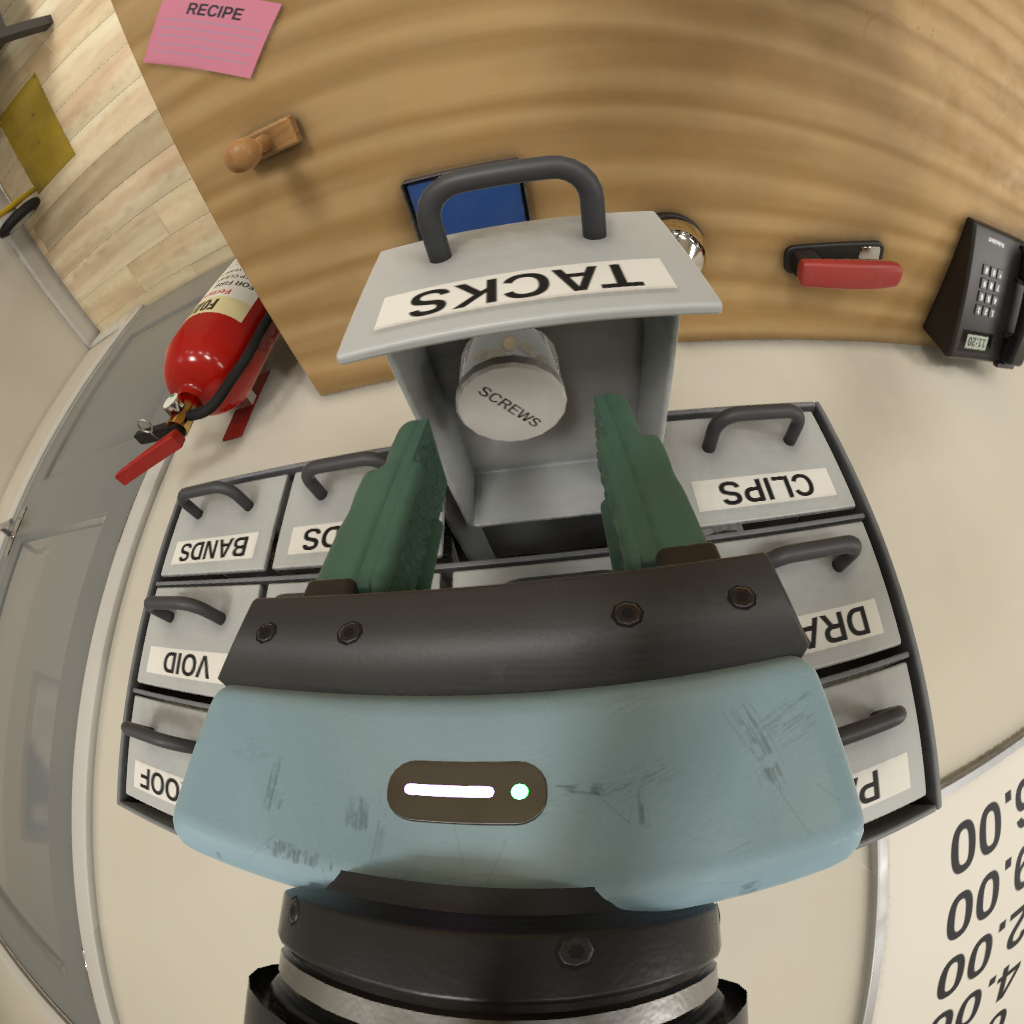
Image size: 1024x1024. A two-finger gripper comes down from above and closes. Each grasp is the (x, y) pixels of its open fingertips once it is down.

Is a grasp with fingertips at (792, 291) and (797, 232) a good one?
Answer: No

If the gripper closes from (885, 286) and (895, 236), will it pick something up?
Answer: No

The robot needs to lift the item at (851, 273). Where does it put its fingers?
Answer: [[837, 292], [840, 234]]

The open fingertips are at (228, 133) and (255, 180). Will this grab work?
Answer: Yes

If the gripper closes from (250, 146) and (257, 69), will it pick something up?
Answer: No

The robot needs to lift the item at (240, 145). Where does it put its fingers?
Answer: [[240, 126], [264, 173]]

